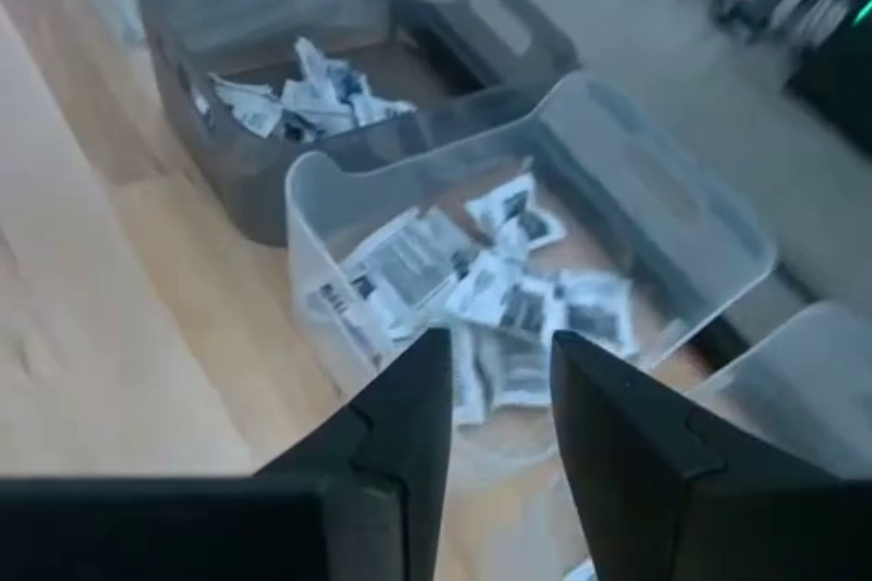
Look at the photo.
In the wrist view, how should the gripper be shifted to sit in line with the dark bin seen at 437,52?
left by 1.5 centimetres / up by 3.8 centimetres
Please estimate how far the dark bin seen at 437,52 lies ahead of the gripper tips along its pointing axis.
33.1 centimetres
